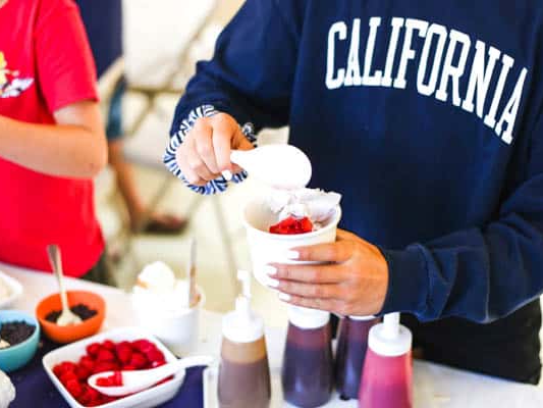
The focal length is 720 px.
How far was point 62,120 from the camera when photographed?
1294 mm

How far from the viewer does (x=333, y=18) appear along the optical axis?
108 centimetres

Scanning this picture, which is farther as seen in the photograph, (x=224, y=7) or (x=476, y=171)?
(x=224, y=7)

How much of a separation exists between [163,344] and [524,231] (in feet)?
1.79

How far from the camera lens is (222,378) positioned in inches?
37.6

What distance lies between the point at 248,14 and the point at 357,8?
194mm

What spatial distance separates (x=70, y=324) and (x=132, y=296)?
4.3 inches

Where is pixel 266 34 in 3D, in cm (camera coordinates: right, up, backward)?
(-1, 27, -113)

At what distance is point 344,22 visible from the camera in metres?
1.07

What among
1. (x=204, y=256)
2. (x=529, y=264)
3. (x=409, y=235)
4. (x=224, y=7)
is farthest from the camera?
(x=224, y=7)

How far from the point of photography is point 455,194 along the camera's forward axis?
42.8 inches

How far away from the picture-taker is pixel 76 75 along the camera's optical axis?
1.27 metres

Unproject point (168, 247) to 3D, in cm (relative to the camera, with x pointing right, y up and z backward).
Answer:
(-41, -17, -284)

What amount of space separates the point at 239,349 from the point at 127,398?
17 cm

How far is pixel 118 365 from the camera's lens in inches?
40.9

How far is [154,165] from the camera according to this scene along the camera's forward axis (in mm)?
2415

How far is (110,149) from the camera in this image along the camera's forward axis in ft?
9.04

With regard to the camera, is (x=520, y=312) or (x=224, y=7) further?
(x=224, y=7)

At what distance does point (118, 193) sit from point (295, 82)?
6.35 ft

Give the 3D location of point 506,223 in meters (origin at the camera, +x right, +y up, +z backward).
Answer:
(0.32, -0.03, -0.97)

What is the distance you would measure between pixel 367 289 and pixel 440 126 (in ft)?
1.08

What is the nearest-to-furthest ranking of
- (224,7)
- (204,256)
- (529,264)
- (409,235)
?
(529,264) → (409,235) → (204,256) → (224,7)

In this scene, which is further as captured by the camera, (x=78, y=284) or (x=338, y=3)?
(x=78, y=284)
